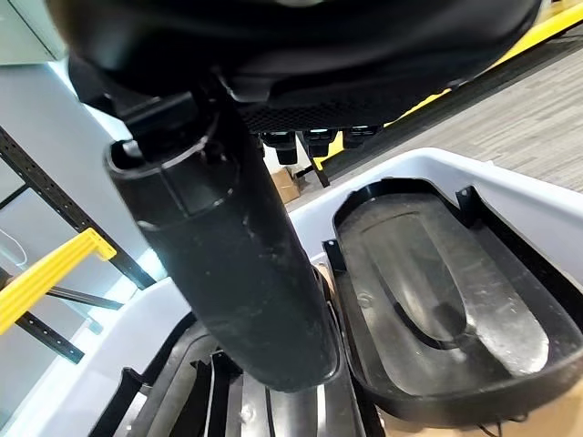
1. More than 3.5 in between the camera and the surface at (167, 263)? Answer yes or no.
No
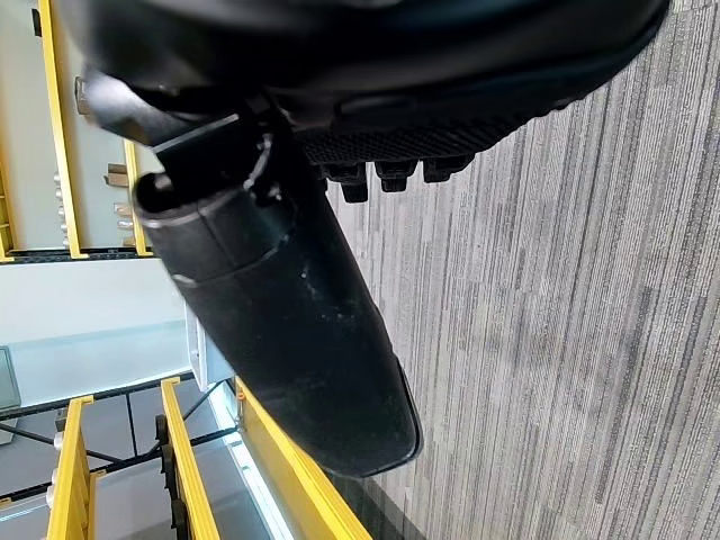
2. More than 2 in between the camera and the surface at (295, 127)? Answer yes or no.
Yes
